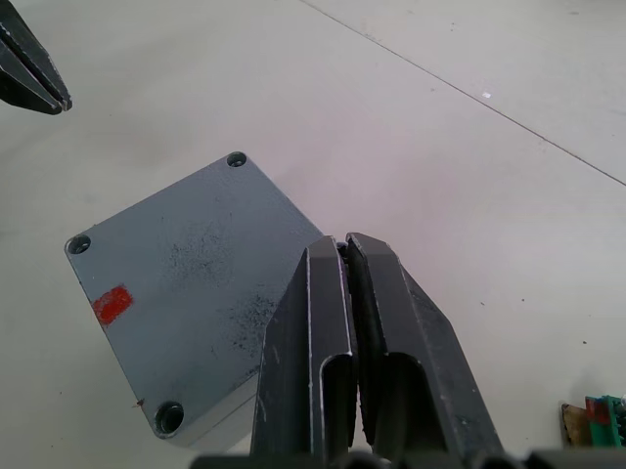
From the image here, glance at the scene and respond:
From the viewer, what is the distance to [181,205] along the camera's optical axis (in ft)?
0.446

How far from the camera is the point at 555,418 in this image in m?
0.136

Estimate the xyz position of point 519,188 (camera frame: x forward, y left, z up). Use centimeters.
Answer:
(20.0, -10.8, 2.3)

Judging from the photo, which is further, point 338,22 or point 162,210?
point 338,22

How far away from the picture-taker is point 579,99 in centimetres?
23.8

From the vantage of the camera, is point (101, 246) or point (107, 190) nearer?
point (101, 246)

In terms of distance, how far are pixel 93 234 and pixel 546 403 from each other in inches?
6.81

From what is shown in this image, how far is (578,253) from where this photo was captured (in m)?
0.175

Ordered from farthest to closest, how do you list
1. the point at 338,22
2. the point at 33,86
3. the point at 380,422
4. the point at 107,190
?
the point at 338,22, the point at 107,190, the point at 33,86, the point at 380,422

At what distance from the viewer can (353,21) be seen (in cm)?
30.5

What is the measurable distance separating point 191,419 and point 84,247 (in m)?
0.073

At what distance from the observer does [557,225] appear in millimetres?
185

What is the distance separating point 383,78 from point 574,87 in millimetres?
122

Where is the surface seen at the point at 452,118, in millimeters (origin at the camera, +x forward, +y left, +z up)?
(235, -85, 70)

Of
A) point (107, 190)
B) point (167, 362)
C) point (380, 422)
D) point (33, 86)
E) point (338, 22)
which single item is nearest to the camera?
point (380, 422)

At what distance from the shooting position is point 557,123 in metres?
0.226

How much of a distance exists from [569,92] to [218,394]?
27.0cm

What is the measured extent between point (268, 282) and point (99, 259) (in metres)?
0.058

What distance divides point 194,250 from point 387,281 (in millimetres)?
73

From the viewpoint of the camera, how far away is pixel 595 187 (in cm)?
19.8

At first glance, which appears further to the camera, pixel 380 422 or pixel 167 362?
pixel 167 362

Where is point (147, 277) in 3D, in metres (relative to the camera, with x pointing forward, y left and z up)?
(0.119, 0.052, -0.014)

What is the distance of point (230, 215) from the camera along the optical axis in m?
0.132
